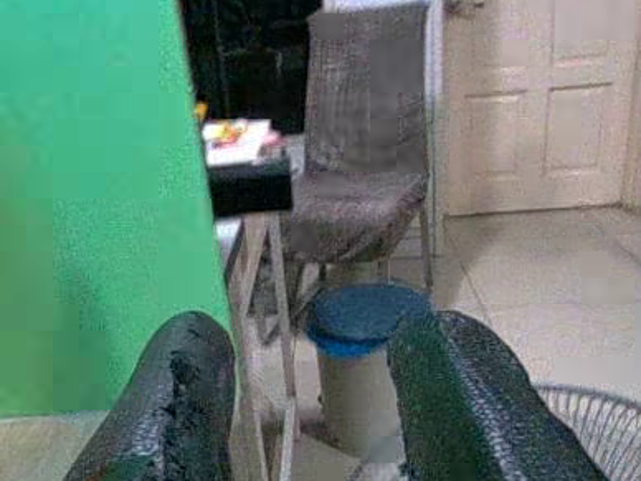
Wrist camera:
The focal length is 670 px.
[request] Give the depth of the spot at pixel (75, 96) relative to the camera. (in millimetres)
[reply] Around 320 mm.
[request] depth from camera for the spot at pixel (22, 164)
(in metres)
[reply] I'd say 0.331 m.
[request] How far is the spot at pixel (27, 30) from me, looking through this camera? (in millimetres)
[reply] It's roughly 309 mm from the lens.
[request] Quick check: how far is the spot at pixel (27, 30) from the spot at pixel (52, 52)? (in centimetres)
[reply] Somewhere around 1.4 cm.
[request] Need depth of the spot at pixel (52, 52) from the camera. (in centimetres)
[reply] Looks like 31.2 cm.
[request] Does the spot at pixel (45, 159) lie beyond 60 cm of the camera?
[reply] no
